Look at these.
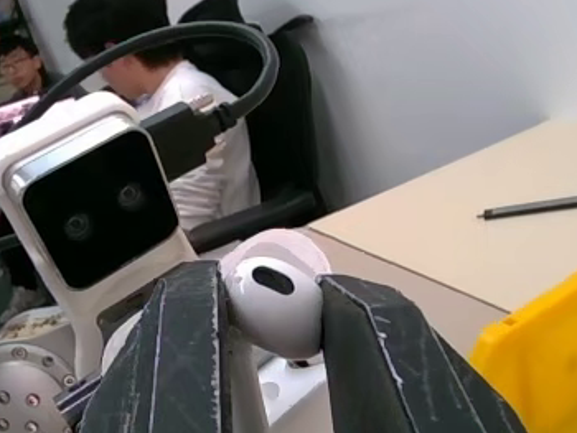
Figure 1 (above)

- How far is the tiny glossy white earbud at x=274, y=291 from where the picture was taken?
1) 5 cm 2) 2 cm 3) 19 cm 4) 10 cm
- 4
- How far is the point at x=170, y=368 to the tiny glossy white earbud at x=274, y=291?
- 3 cm
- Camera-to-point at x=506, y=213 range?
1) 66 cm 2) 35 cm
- 1
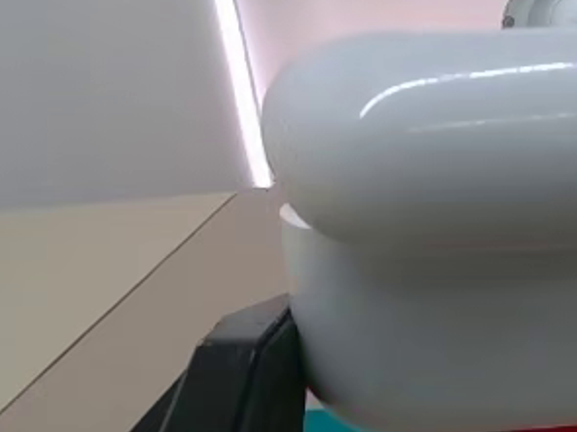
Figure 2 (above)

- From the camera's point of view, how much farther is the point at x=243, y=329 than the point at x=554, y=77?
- 2 cm
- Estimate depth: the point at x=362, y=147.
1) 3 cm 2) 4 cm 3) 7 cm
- 3
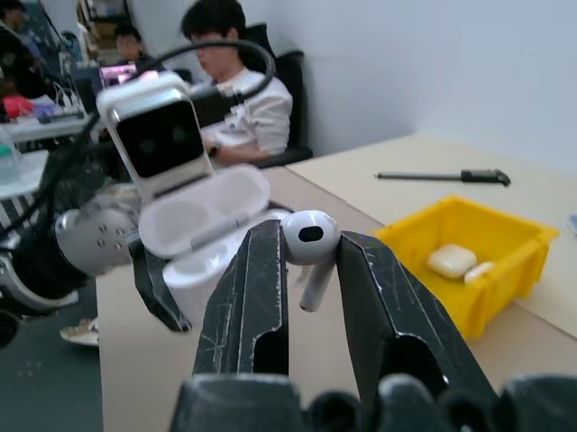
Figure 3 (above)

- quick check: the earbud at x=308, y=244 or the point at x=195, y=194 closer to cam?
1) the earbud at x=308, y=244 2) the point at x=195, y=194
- 1
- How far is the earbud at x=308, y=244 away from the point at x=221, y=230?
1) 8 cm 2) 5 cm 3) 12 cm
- 2
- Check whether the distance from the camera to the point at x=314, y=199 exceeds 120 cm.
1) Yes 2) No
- 2
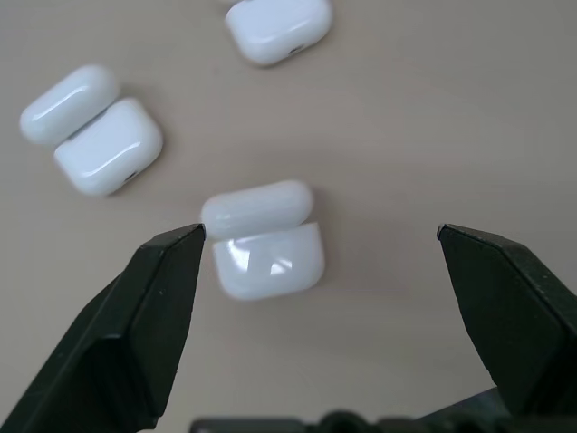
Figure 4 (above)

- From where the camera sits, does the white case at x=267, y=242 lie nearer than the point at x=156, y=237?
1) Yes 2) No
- 2
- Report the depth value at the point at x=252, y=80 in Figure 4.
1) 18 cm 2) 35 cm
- 1
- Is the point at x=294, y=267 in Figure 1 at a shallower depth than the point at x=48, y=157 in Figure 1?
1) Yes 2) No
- 1
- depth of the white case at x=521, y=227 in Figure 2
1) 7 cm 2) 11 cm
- 1
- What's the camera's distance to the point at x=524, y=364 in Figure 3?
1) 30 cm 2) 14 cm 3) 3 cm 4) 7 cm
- 1
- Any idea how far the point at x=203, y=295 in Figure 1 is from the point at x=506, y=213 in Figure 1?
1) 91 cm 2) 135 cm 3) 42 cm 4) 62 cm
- 4
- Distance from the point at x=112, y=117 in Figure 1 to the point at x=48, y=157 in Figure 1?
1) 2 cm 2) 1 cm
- 1
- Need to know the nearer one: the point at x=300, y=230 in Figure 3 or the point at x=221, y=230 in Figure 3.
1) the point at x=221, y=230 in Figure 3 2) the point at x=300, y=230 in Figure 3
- 2
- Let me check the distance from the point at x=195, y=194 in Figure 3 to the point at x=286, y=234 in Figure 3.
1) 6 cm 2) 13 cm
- 1
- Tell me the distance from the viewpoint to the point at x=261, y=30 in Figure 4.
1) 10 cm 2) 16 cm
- 2
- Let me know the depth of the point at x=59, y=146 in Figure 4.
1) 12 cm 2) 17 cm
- 2
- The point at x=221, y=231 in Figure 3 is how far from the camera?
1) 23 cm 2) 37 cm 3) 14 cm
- 3
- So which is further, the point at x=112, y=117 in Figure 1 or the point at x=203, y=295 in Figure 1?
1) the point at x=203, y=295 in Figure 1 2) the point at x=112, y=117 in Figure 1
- 2
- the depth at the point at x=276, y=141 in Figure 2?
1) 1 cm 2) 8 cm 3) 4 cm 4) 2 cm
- 2
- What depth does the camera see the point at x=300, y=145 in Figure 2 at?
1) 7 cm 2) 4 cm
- 1
